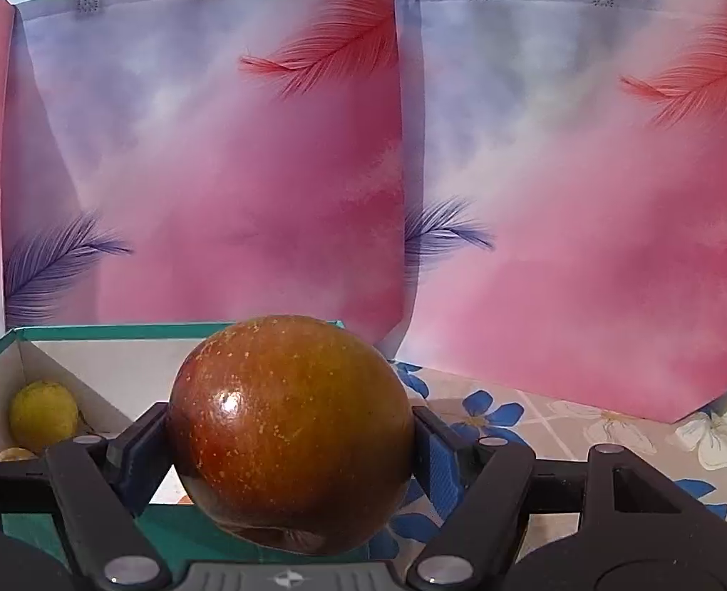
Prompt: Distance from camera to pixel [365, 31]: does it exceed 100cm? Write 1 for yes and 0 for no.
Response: 0

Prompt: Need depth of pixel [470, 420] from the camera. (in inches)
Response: Maybe 18.9in.

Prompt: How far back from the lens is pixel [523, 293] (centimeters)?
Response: Roughly 51.1cm.

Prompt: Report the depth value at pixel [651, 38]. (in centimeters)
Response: I'd say 39.1cm.

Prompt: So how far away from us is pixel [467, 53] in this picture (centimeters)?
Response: I'd say 47.5cm.

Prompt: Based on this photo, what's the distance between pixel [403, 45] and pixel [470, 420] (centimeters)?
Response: 36.5cm or so.

